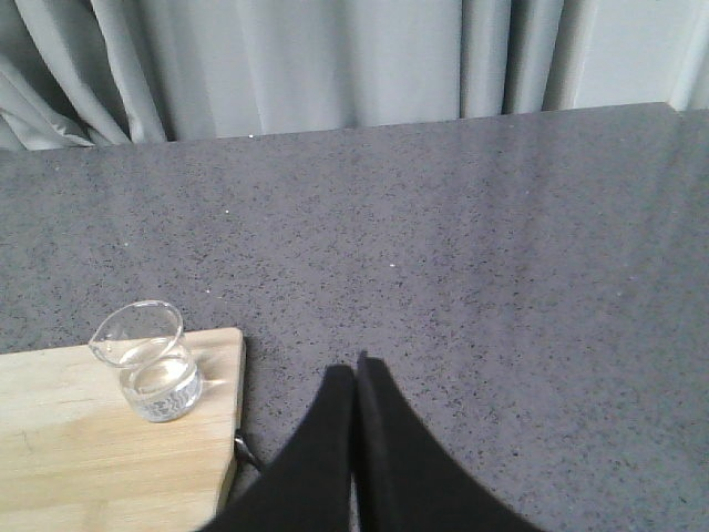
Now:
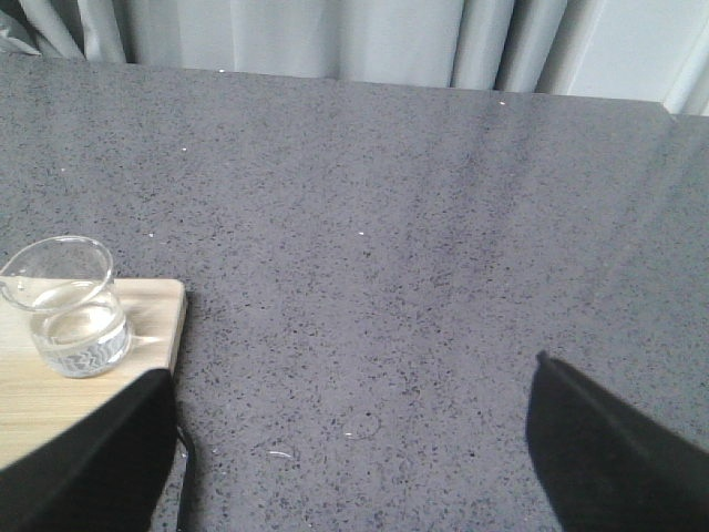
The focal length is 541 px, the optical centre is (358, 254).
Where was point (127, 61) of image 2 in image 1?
[169, 140]
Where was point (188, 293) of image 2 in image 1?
[246, 338]
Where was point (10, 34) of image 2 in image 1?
[67, 132]
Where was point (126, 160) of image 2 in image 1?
[179, 228]
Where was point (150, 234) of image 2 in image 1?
[207, 290]
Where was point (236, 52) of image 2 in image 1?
[262, 117]
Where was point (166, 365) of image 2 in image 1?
[235, 403]
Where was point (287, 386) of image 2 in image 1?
hidden
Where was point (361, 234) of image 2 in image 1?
[392, 266]
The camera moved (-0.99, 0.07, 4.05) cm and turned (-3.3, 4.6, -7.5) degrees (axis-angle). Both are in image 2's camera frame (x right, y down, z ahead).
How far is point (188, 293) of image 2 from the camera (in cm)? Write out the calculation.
Match in image 1: (246, 338)
Lens distortion: small
Without the rotation = (246, 338) rotated by (3.3, -4.6, 7.5) degrees = (193, 289)
Shift in x = 193 - 188 = 5 px, too small to triangulate
Depth ≈ 35.8 cm
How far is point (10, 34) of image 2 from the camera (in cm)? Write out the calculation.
Match in image 1: (67, 132)
Lens distortion: small
Without the rotation = (67, 132) rotated by (3.3, -4.6, 7.5) degrees = (25, 50)
Shift in y = 50 - 34 = 16 px
Pixels from centre = 50 - 254 = -204 px
Depth = (focal length × move down - pixels from centre × move ahead) / shift = (541 × 0.07 - (-204) × 4.05) / 16 = (37.87 - (-826.2)) / 16 = 864.07 / 16 = 54.0 cm
